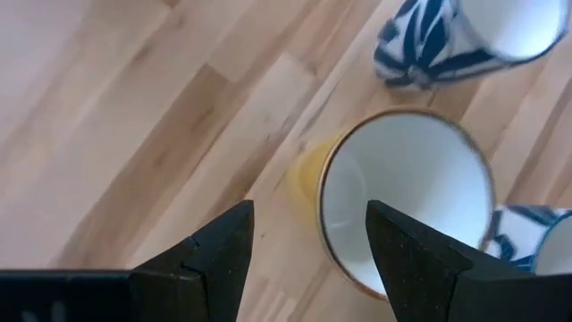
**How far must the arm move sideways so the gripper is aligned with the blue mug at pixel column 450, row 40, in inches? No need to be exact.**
right by 3 in

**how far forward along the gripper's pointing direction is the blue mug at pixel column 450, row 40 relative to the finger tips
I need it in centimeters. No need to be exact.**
around 9 cm

